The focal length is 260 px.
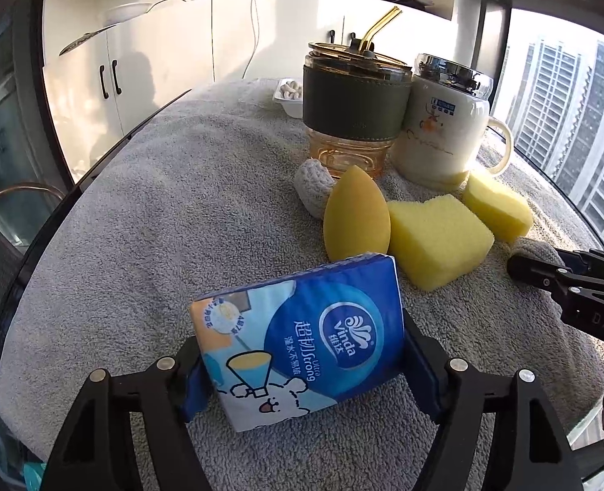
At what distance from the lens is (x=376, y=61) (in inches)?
5.35

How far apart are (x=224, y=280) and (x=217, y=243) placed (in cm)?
3.1

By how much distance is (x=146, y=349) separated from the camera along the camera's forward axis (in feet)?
0.349

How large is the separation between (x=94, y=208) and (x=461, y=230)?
0.305 meters

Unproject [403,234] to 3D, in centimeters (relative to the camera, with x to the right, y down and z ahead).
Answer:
(5.7, -0.6, 13.7)

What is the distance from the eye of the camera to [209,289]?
133 mm

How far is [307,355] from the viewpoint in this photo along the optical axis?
0.074m

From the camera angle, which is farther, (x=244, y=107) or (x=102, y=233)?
(x=244, y=107)

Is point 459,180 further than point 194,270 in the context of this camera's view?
Yes

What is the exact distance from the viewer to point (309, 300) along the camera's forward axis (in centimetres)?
7.7

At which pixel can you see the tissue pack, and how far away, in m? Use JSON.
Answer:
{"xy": [301, 346], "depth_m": 0.074}

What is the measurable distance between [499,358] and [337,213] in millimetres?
128

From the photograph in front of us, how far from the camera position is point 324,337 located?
0.251 feet

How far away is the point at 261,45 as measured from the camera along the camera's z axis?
0.572m

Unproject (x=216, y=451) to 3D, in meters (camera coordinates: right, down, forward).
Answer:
(-0.037, 0.086, 0.077)

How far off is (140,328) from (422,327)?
152 mm

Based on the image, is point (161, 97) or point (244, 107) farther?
point (161, 97)

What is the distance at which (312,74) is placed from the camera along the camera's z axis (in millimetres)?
159
